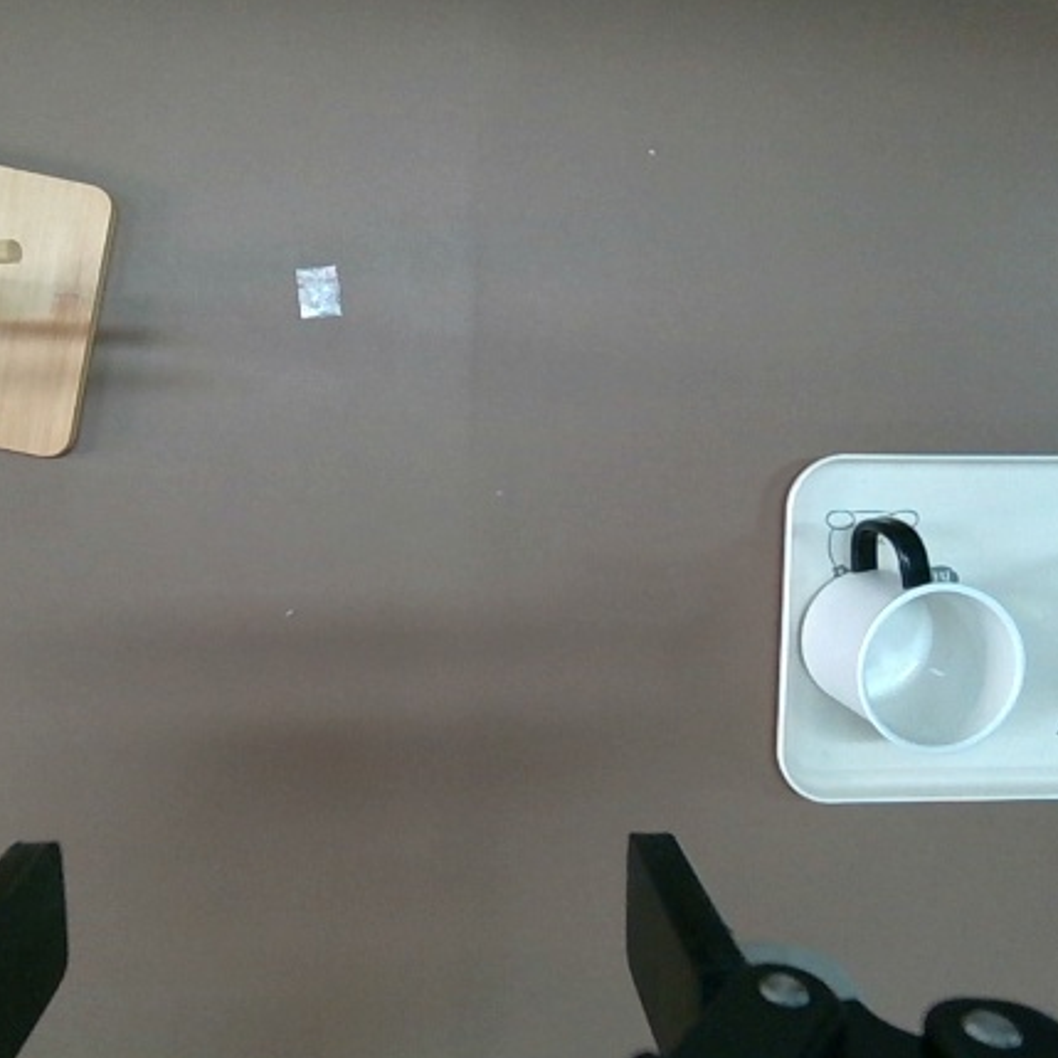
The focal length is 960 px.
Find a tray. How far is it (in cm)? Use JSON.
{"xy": [1032, 526], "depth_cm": 60.0}
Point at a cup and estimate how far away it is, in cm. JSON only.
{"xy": [916, 649], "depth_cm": 59.9}
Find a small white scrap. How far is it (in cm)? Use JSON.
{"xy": [314, 279], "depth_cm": 57.0}
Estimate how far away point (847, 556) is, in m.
0.595
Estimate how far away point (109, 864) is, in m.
0.587
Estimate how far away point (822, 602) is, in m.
0.585
